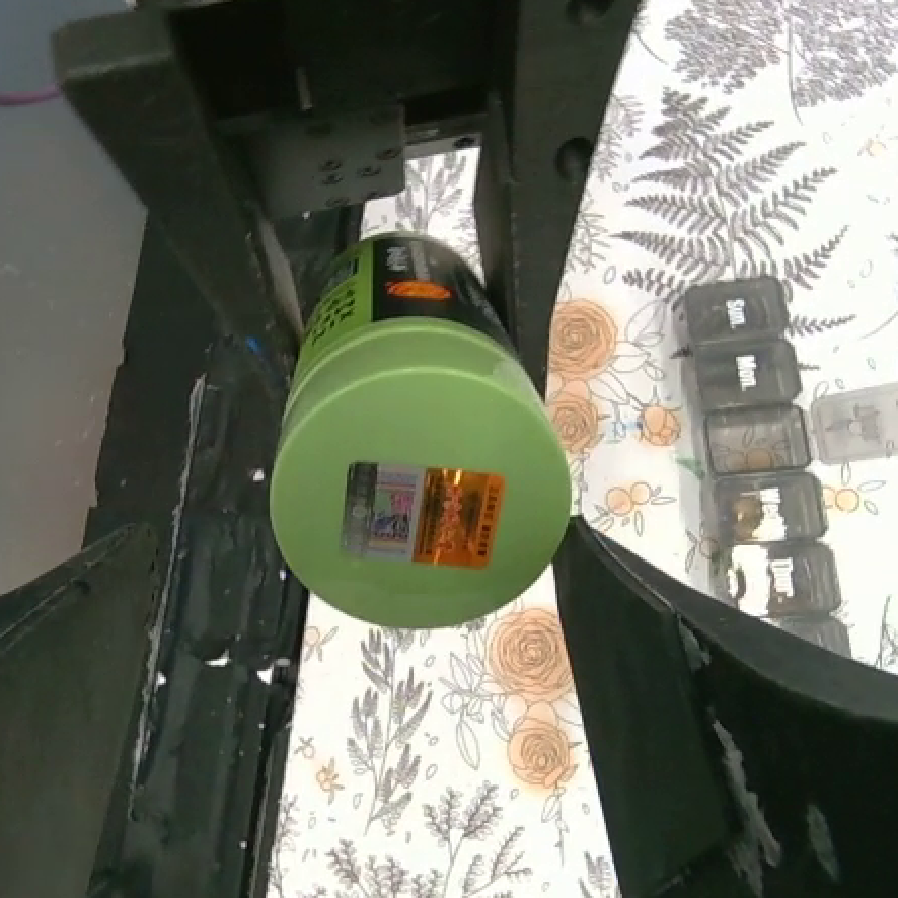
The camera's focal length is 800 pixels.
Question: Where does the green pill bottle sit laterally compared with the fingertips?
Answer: right by 1 cm

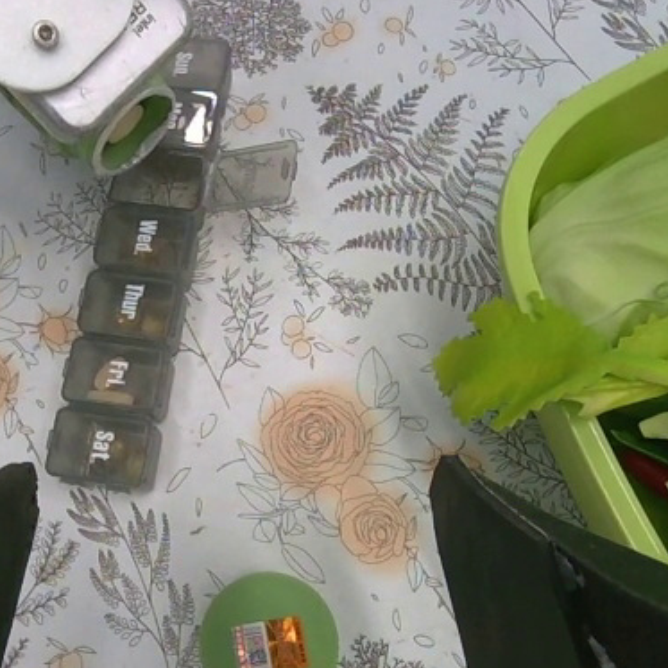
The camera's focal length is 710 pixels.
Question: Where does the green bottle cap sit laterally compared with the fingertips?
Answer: right by 1 cm

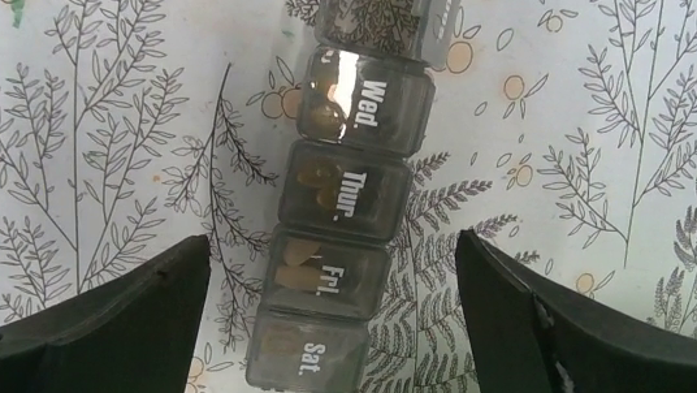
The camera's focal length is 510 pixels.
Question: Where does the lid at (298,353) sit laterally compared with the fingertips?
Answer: left by 1 cm

